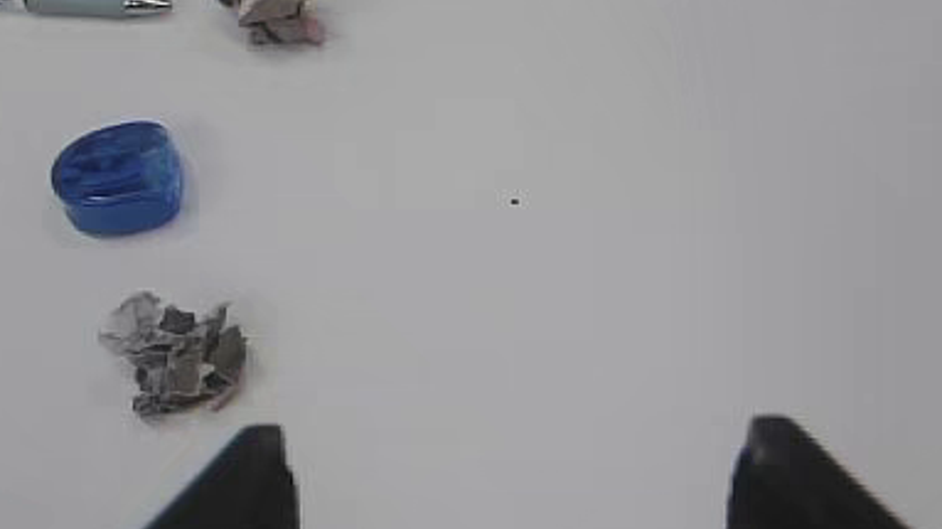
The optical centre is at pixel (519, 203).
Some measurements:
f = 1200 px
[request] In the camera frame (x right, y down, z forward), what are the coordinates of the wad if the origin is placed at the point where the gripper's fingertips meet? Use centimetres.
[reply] (-10.2, 2.0, 23.9)
